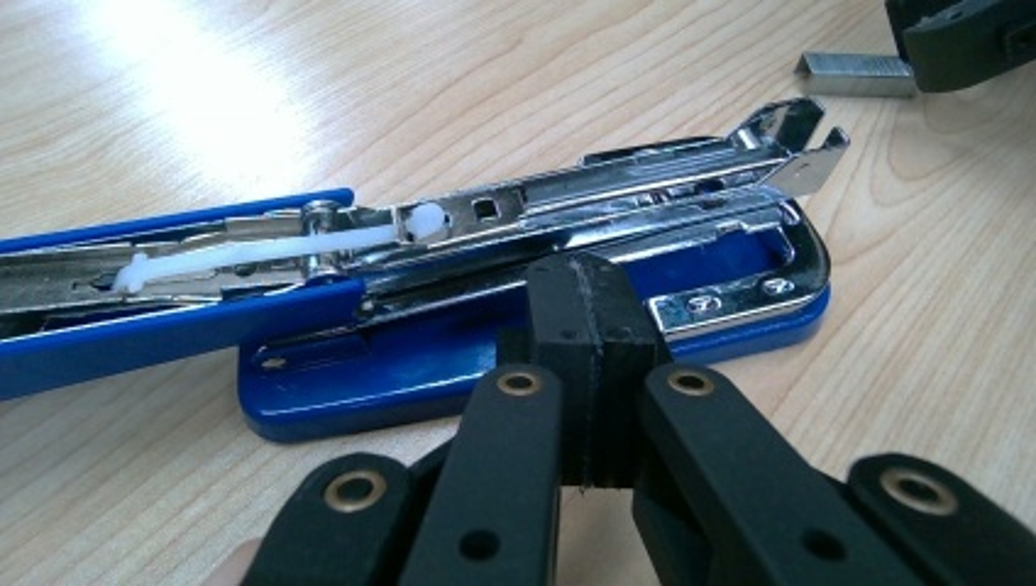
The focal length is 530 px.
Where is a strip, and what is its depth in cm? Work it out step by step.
Position in the image: (853, 69)
Edges: (856, 96), (858, 54)
Size in the image = sqrt((858 - 856)**2 + (96 - 54)**2) = 42 px
True size ~ 1.4 cm
Distance = focal length * true size / size in the image = 530 * 1.4 / 42 = 17.7 cm
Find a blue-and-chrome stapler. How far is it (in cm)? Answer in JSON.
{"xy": [511, 282], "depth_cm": 10.5}
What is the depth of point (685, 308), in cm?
10.9
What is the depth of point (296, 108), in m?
0.169
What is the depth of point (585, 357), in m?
0.070
